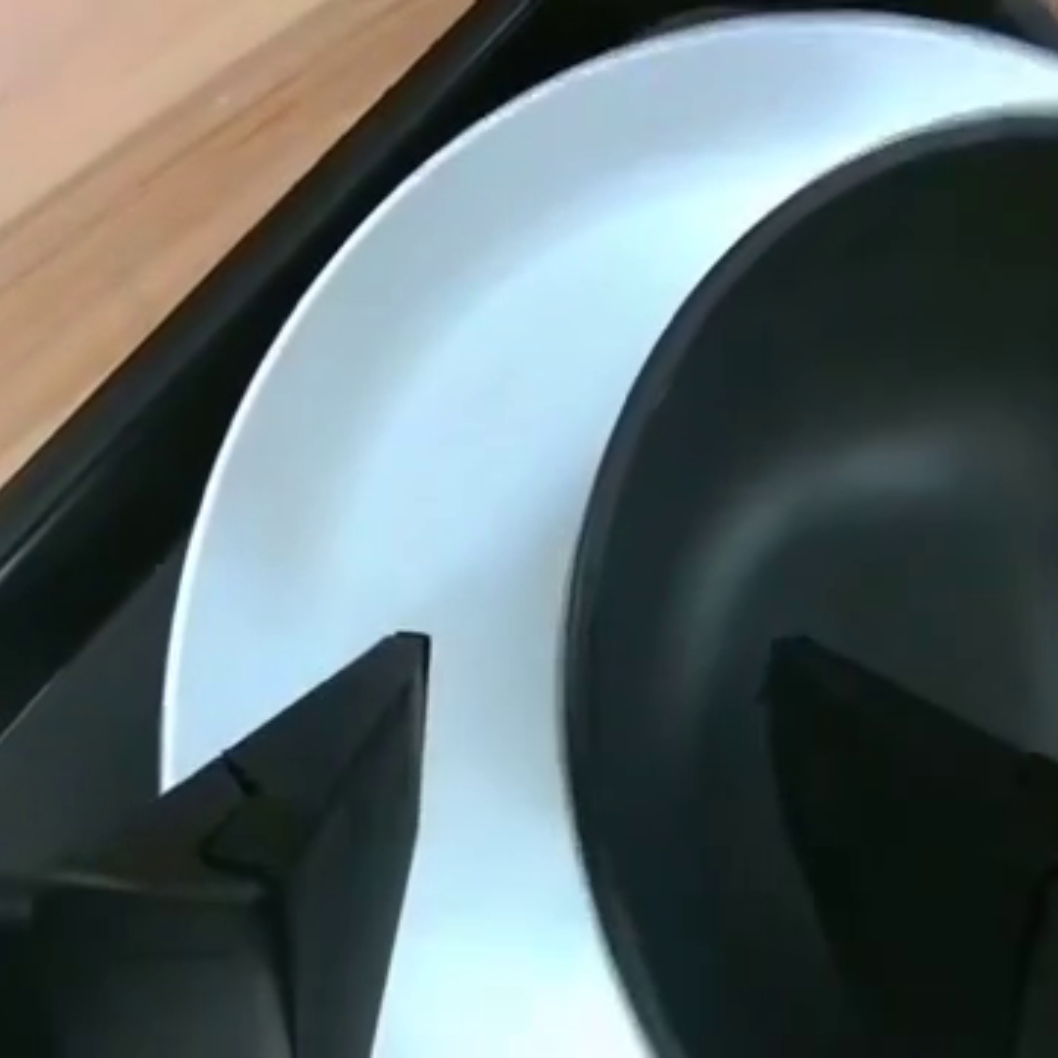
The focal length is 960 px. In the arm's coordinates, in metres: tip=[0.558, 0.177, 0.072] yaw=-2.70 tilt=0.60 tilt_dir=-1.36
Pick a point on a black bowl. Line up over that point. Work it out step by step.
Black bowl: at (1003, 530)
Spot straight below the gripper: (530, 709)
Error right in the picture ~ 0.069 m
Error up in the picture ~ 0.026 m
Picture right, in the arm's axes = (cos(yaw), sin(yaw)) = (cos(-2.70), sin(-2.70)) = (-0.904, -0.427)
Picture up, in the arm's axes = (-sin(yaw), cos(yaw)) = (0.427, -0.904)
Move = error right * picture right + error up * picture up = 0.069 * (-0.904, -0.427) + 0.026 * (0.427, -0.904) = (-0.051, -0.053) m
New position = tip + move = (0.558, 0.177) + (-0.051, -0.053) = (0.507, 0.124) m
Distance to move = sqrt((-0.051)**2 + (-0.053)**2) = 0.074 m
Lined up already (within 0.02 m)? 0.074 >= 0.02, so no
